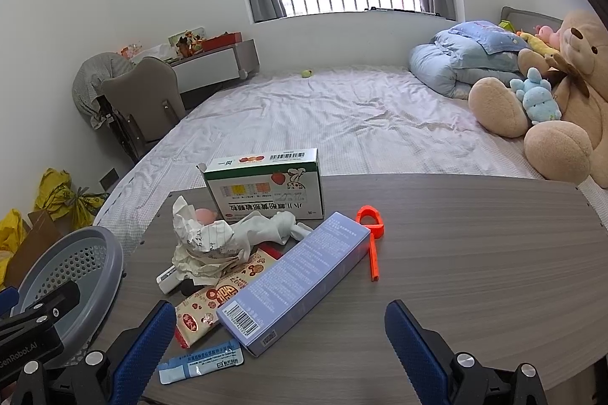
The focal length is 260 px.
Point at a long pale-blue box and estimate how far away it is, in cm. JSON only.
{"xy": [296, 283], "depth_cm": 21.0}
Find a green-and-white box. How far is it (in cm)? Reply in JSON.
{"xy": [267, 186], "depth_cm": 27.8}
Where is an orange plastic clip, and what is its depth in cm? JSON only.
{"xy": [376, 232], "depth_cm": 26.3}
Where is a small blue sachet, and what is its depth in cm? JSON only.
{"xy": [203, 365], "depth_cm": 19.9}
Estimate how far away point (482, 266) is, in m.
0.209
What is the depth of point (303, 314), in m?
0.215
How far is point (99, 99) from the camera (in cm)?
106.3
